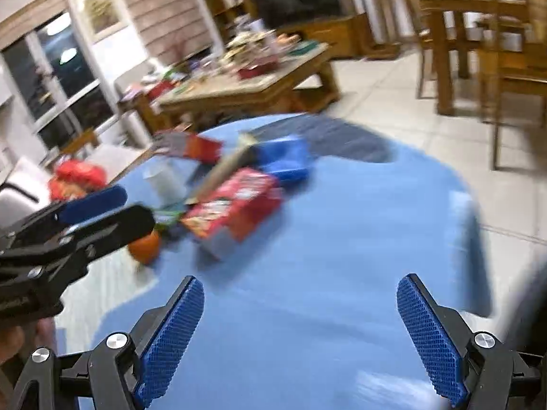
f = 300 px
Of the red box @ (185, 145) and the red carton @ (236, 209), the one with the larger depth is the red box.
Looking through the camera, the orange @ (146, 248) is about 288 mm away.
